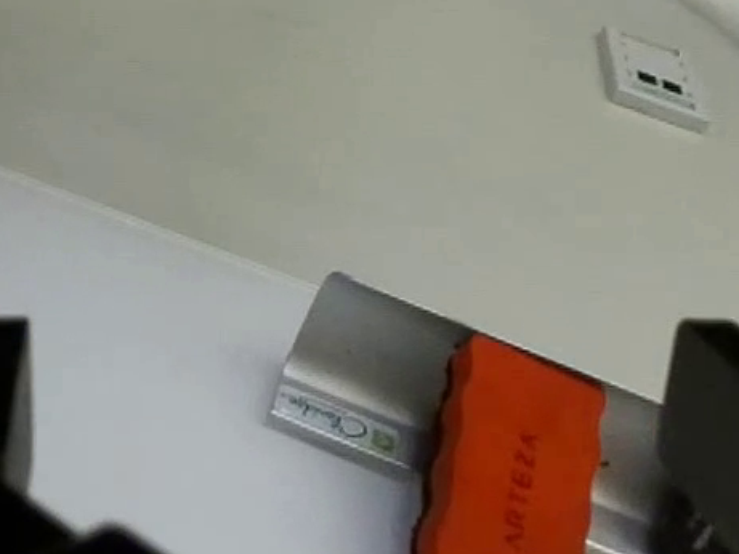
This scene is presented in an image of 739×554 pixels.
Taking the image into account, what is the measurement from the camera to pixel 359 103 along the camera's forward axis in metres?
0.738

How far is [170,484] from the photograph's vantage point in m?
0.435

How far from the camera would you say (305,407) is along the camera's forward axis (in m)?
0.475

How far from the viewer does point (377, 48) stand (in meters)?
0.809

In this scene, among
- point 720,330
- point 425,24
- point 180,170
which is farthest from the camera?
point 425,24

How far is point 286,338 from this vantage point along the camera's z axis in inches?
20.31

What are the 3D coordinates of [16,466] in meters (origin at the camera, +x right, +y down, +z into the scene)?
(-0.040, 0.022, 0.129)

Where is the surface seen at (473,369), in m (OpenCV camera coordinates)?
(0.036, 0.034, 0.453)

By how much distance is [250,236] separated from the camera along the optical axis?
584mm

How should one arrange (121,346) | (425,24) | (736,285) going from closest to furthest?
(121,346)
(736,285)
(425,24)

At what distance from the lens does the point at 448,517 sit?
0.418 meters

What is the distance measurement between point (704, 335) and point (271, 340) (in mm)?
357

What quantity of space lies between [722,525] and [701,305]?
0.559 m

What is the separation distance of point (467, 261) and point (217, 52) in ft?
0.689

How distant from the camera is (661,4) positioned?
1.067 m

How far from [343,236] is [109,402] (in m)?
0.201

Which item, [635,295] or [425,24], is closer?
[635,295]

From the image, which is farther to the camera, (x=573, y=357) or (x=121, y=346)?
(x=573, y=357)

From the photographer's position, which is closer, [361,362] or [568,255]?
[361,362]

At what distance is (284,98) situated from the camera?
707mm

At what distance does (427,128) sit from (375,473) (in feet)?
1.044

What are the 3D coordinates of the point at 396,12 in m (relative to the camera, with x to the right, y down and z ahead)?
(0.018, -0.192, 0.868)

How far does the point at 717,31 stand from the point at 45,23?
613mm
